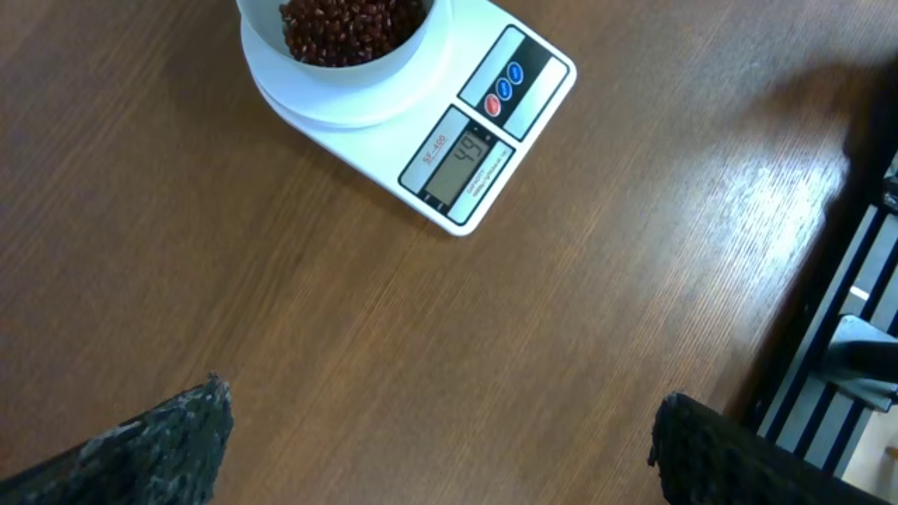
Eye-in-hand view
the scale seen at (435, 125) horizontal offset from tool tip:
1 cm left.
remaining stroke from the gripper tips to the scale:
25 cm.
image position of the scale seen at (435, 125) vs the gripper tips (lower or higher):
Higher.
